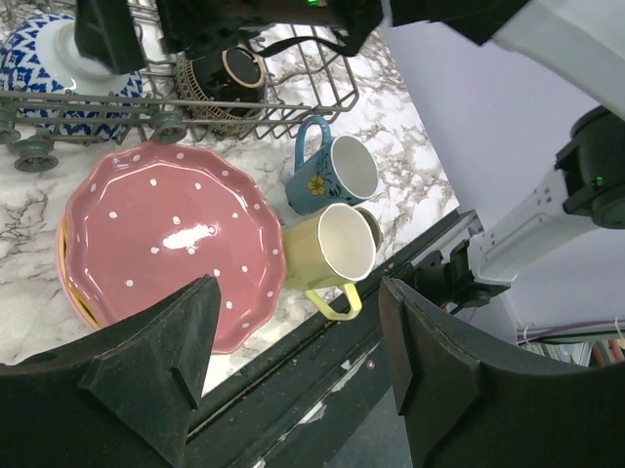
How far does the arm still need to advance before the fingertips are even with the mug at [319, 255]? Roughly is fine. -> 14 cm
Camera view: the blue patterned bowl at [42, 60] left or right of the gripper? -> Left
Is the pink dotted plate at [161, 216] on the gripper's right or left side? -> Left
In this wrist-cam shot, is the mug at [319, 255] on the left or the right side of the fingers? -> Right
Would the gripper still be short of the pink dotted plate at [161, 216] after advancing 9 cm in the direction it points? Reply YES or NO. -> YES
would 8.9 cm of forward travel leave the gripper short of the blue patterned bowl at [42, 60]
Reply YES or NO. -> YES
